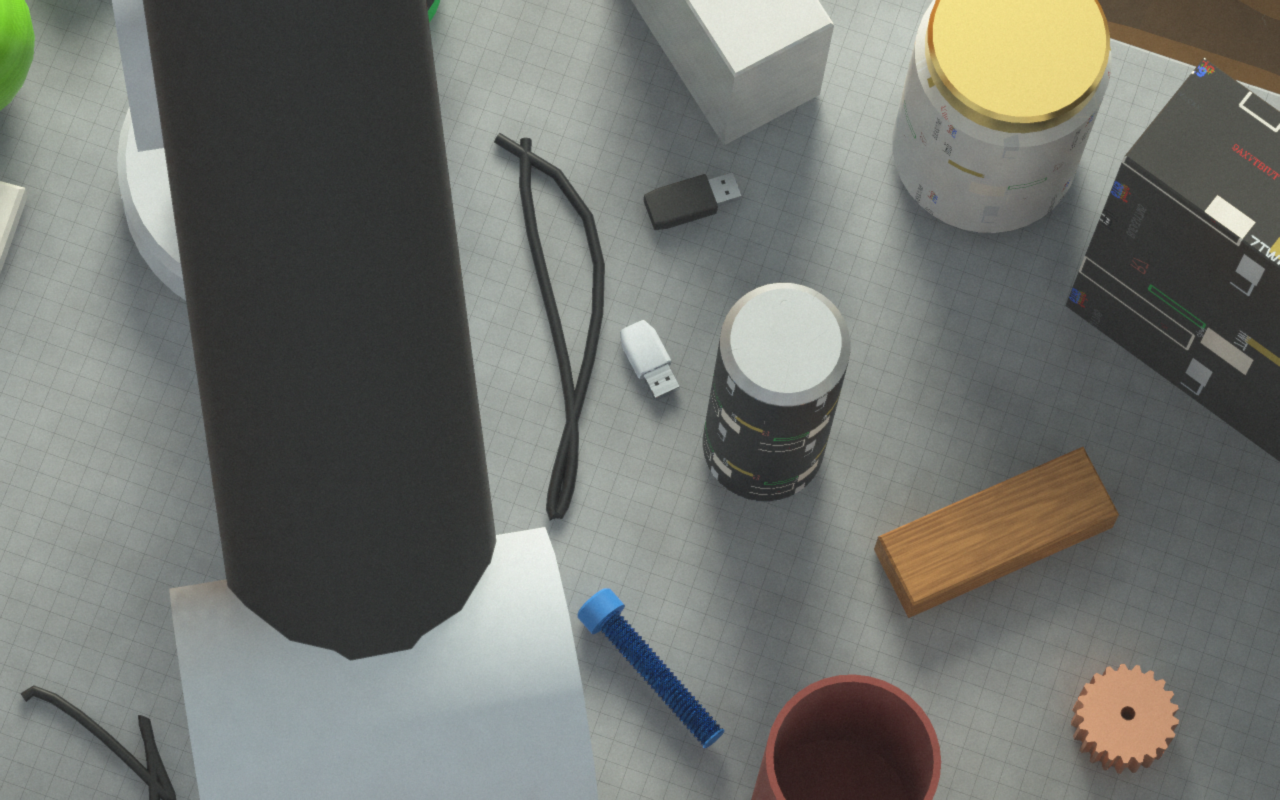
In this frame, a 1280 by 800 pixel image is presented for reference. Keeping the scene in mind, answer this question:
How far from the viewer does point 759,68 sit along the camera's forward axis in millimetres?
1776

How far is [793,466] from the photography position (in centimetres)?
174.1

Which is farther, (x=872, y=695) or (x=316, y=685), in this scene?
(x=872, y=695)

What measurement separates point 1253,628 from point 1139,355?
13.0cm

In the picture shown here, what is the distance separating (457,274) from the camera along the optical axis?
119.0 centimetres

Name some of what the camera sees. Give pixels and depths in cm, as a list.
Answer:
- USB stick (690, 200): 182.1 cm
- can (775, 391): 166.1 cm

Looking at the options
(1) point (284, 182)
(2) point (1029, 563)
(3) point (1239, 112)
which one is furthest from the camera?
(2) point (1029, 563)

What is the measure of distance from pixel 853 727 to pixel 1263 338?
0.770 feet

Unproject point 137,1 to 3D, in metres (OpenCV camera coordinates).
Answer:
(-0.193, -0.153, 1.587)

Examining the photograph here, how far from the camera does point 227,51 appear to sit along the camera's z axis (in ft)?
3.75

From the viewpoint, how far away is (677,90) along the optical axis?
6.065 feet

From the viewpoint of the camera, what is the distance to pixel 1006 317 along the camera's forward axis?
5.968 feet

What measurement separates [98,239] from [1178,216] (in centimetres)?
47.7

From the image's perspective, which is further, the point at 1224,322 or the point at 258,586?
the point at 1224,322

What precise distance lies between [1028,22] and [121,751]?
488 mm

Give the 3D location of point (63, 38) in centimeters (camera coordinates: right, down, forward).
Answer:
(-25.7, -16.1, 184.4)

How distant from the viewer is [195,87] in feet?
3.78

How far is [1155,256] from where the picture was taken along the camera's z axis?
5.633ft
